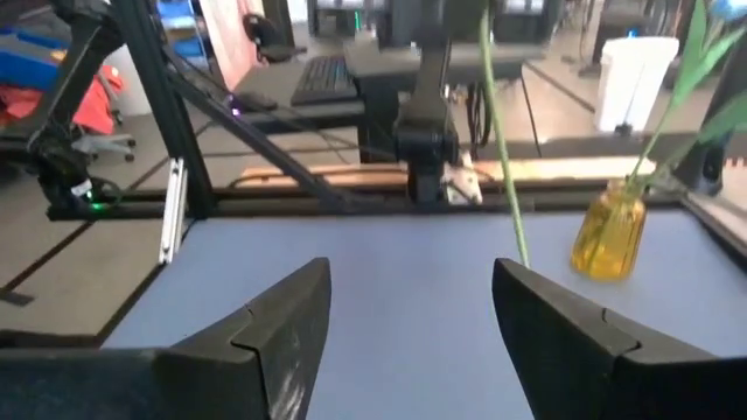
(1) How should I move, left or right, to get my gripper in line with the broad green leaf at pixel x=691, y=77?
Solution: Right, I think.
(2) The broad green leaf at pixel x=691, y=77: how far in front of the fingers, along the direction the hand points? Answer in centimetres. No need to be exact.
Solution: It's 29 cm.
